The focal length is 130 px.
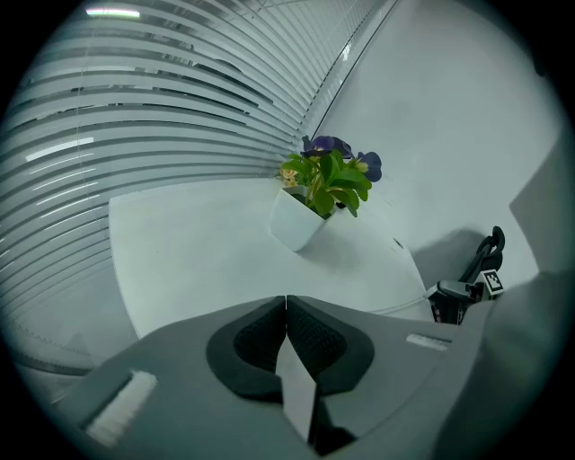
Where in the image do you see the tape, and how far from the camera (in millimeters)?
[400, 306], 192 millimeters

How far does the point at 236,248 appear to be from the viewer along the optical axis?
14.8cm

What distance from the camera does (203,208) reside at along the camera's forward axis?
0.168 metres

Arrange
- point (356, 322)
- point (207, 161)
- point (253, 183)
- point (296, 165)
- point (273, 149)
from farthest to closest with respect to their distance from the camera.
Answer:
point (273, 149), point (253, 183), point (207, 161), point (296, 165), point (356, 322)

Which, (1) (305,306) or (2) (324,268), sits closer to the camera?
(1) (305,306)

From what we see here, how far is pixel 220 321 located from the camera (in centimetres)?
6.5

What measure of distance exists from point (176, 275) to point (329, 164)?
0.177 meters

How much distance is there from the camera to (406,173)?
1.623 feet

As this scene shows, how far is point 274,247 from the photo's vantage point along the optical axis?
0.176 m

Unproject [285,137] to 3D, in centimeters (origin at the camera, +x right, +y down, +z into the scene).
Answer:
(-0.8, -27.4, 36.2)

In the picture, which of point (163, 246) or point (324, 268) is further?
point (324, 268)

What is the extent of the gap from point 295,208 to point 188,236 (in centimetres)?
12.3

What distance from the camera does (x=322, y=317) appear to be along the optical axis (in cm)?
7.1

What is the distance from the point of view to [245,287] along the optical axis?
4.68 inches

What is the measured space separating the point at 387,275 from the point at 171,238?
15.21 inches

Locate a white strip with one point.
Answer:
(296, 395)

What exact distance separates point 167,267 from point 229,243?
0.228 feet

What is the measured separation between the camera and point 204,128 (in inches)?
7.04

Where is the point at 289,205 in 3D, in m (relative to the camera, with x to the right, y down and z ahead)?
(0.002, -0.027, 0.153)
